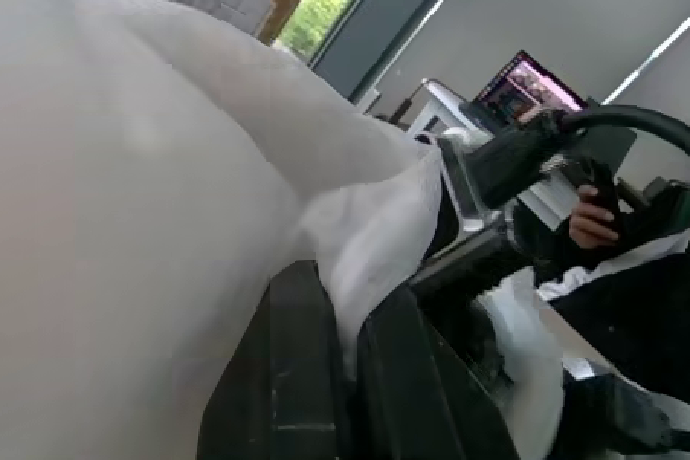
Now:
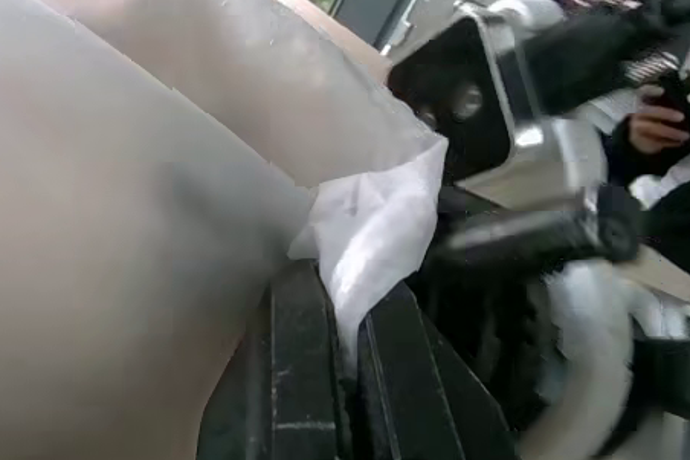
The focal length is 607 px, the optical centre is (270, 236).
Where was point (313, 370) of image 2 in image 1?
on the gripper
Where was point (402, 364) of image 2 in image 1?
on the gripper
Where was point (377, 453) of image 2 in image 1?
on the gripper
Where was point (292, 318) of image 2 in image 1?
on the gripper
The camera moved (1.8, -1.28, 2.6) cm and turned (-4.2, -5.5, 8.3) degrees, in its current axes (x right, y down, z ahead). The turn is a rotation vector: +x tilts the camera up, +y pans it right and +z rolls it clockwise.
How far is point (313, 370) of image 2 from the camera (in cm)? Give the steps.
In image 1: it moves with the camera, so can't triangulate
Depth by eye ≈ 6.4 cm
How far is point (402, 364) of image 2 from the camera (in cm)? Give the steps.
In image 1: it moves with the camera, so can't triangulate
Depth by eye ≈ 6.6 cm
